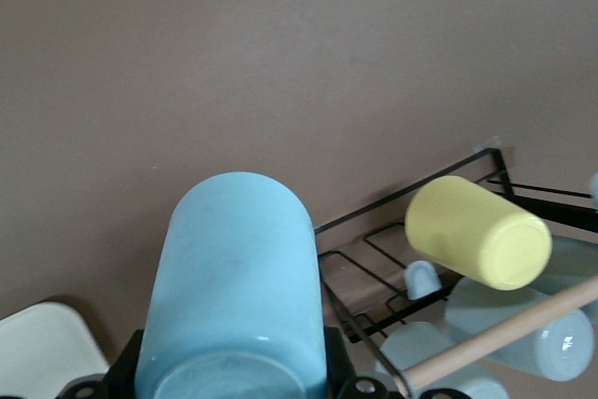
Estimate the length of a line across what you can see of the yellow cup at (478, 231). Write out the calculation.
Physical span: about 6.1 cm
Opposite edges: (459, 271), (496, 195)
Span in pixels = sqrt((496 - 459)^2 + (271 - 195)^2) = 85 px
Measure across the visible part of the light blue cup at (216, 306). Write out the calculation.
Physical span: about 5.8 cm
Opposite edges: (150, 306), (321, 306)
Span in pixels = 321 - 150 = 171 px
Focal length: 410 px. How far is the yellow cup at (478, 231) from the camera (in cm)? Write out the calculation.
Depth = focal length * physical span / span in pixels = 410 * 6.1 / 85 = 29.4 cm
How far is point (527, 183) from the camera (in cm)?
45.2
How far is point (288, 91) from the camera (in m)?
0.39
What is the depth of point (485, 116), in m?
0.43
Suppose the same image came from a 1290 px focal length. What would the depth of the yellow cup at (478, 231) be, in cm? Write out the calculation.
Depth = focal length * physical span / span in pixels = 1290 * 6.1 / 85 = 92.6 cm
